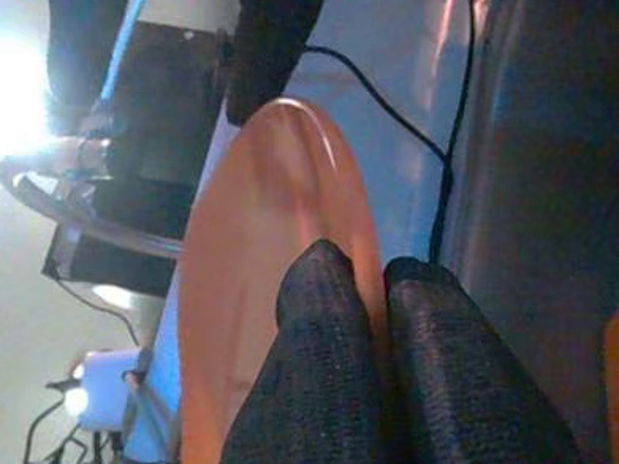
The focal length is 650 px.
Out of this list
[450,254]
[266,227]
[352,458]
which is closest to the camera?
[352,458]

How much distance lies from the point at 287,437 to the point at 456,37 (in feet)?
2.033

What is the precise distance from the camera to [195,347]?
0.249 m

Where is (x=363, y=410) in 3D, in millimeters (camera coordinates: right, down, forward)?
(5, 18, 63)

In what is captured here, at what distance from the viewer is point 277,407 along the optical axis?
0.065 m

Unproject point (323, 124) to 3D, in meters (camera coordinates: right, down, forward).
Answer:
(0.003, -0.022, 0.130)

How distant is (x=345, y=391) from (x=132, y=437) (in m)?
0.524

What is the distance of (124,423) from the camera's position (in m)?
0.538

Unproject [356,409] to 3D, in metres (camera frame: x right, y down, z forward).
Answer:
(0.005, 0.018, 0.063)

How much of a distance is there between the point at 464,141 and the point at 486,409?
51.0cm

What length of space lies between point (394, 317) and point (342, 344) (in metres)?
0.011

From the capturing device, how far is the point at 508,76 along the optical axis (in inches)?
20.08

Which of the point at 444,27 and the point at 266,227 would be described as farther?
the point at 444,27

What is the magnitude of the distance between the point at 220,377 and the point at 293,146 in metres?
0.104

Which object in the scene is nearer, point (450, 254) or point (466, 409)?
point (466, 409)

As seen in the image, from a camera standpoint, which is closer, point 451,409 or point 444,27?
point 451,409

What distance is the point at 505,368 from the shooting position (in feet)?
0.222

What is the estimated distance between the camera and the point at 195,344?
0.248m

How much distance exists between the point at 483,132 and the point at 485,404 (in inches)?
19.03

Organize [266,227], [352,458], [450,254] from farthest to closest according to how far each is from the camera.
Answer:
[450,254], [266,227], [352,458]

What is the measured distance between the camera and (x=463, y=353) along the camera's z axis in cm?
6.8

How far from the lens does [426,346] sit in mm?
71

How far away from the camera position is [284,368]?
69 millimetres
